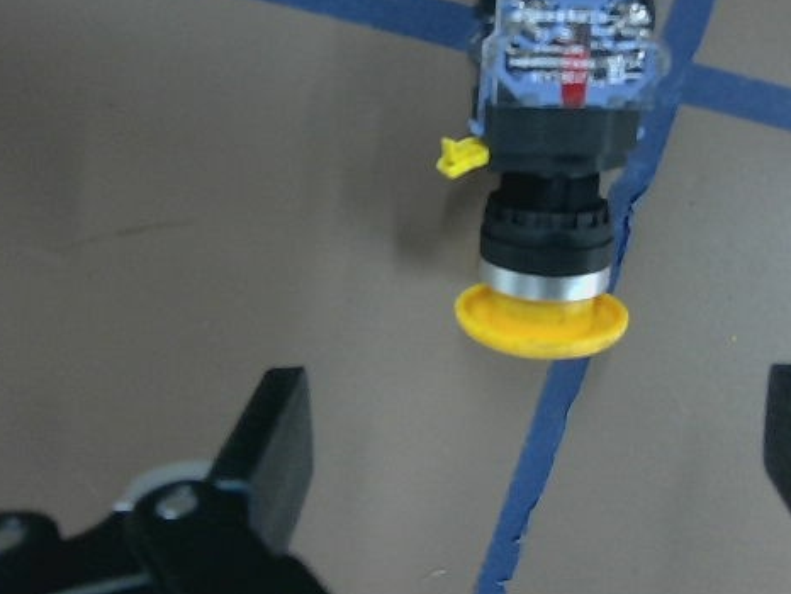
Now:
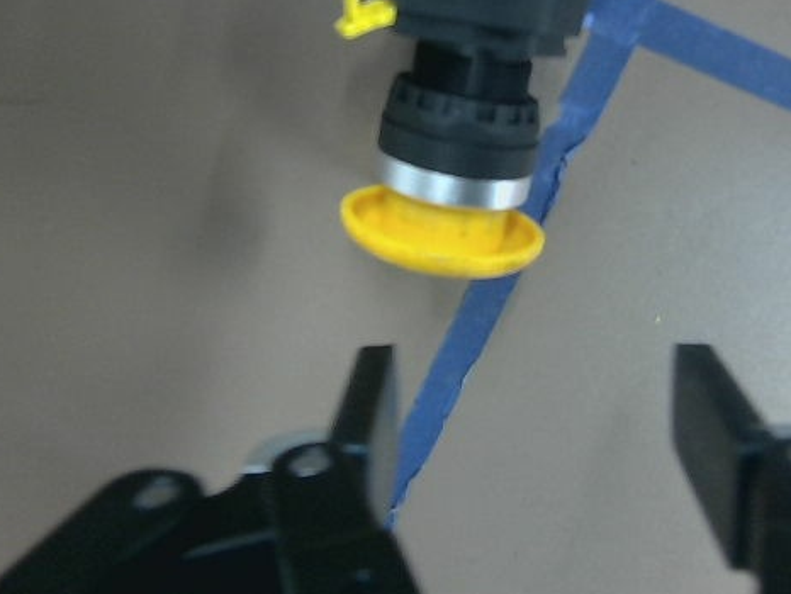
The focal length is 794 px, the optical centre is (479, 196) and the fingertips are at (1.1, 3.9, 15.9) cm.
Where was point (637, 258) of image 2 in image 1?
[707, 286]
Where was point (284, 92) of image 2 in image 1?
[395, 213]
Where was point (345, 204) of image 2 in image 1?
[458, 306]
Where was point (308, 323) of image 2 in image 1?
[428, 400]
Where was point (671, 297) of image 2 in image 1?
[743, 317]
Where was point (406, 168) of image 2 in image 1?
[508, 274]
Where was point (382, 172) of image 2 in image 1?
[487, 277]
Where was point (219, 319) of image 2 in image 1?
[355, 406]
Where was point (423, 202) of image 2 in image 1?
[525, 300]
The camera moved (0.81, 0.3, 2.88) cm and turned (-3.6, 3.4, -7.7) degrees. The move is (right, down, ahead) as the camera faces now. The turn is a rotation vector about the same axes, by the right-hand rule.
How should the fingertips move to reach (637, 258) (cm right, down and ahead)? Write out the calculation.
Match in image 1: (707, 286)
Lens distortion: small
Corrected for the turn = (707, 286) rotated by (3.6, -3.4, 7.7) degrees = (645, 261)
Shift in x = 645 - 637 = 8 px, too small to triangulate
Depth ≈ 18.9 cm
Right of the camera = (x - centre x) · depth / focal length = (637 - 479) · 18.9 / 794 = 3.8 cm
Down from the camera = (y - centre y) · depth / focal length = (258 - 196) · 18.9 / 794 = 1.5 cm
Offset = (right, down, depth) - fingertips = (3.8, 1.5, 18.9) - (1.1, 3.9, 15.9) = (2.7, -2.4, 3.0) cm
Between the fingers? no
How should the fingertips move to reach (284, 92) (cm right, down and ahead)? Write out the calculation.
Match in image 1: (395, 213)
Lens distortion: small
Corrected for the turn = (395, 213) rotated by (3.6, -3.4, 7.7) degrees = (349, 148)
Shift in x = 349 - 284 = 65 px
Pixels from centre = 349 - 479 = -130 px
Depth = (focal length · move right - pixels from centre · move ahead) / shift = (794 · 0.81 - (-130) · 2.88) / 65 = (643.14 - (-374.4)) / 65 = 1017.54 / 65 = 15.7 cm
Right of the camera = (x - centre x) · depth / focal length = (284 - 479) · 15.7 / 794 = -3.9 cm
Down from the camera = (y - centre y) · depth / focal length = (92 - 196) · 15.7 / 794 = -2.1 cm
Offset = (right, down, depth) - fingertips = (-3.9, -2.1, 15.7) - (1.1, 3.9, 15.9) = (-5.0, -6.0, -0.2) cm
Between the fingers? no
